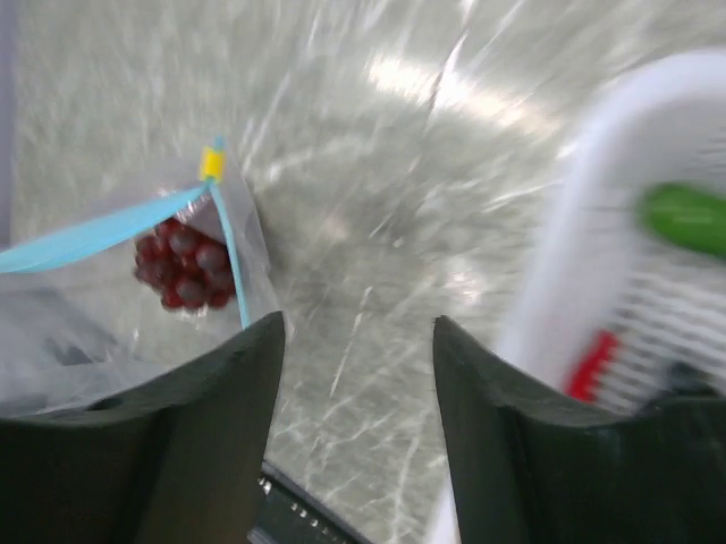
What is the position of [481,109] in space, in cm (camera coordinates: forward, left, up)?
(27.9, -6.9, 10.1)

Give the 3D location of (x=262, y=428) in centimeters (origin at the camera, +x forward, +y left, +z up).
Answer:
(12.5, 3.1, -4.5)

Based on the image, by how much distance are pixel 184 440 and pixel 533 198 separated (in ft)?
0.820

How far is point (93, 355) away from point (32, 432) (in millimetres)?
584

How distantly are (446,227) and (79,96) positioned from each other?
1.374ft

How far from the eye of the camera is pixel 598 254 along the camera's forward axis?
0.738 ft

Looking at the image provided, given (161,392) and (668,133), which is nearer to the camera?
(161,392)

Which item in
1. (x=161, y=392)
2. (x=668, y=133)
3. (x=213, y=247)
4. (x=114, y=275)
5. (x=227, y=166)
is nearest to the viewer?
(x=161, y=392)

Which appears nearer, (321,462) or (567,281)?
(567,281)

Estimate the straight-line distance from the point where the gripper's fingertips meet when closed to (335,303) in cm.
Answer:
21.0

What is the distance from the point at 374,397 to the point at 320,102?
0.760 ft

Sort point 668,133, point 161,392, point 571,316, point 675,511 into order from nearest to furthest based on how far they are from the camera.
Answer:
1. point 675,511
2. point 161,392
3. point 668,133
4. point 571,316

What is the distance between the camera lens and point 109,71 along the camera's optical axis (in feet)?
1.424

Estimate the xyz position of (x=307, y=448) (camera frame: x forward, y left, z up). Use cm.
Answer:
(40.1, 5.8, -16.1)

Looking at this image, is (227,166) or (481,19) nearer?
(481,19)

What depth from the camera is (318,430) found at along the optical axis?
15.41 inches

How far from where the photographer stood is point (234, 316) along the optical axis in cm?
41.5

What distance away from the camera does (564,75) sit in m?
0.255

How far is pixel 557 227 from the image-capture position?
17.5 centimetres

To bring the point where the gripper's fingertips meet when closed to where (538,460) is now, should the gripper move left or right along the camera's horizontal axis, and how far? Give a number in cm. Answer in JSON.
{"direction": "right", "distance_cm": 2.6}

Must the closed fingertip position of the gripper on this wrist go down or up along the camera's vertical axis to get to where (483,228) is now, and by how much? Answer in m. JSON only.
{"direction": "up", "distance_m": 0.045}

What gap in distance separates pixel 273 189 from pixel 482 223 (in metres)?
0.173

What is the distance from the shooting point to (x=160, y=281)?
354 mm

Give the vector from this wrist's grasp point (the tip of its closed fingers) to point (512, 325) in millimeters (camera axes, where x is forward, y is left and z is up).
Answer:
(40, -65, -5)

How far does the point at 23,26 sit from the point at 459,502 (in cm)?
64.3

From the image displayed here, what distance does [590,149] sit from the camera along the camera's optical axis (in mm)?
164

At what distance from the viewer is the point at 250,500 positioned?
11.3cm
